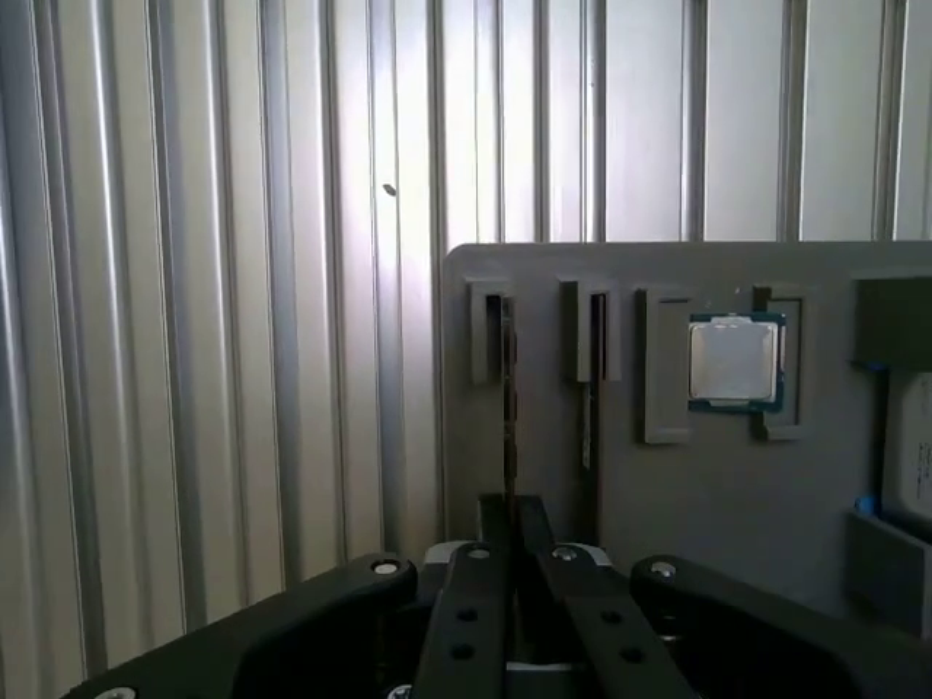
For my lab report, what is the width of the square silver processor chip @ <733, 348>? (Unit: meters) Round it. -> 0.03 meters
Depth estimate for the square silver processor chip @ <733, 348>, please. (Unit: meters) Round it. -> 0.21 meters
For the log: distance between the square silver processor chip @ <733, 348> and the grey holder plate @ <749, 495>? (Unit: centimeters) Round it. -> 6 centimeters
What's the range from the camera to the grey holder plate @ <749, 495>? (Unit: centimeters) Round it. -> 23 centimeters
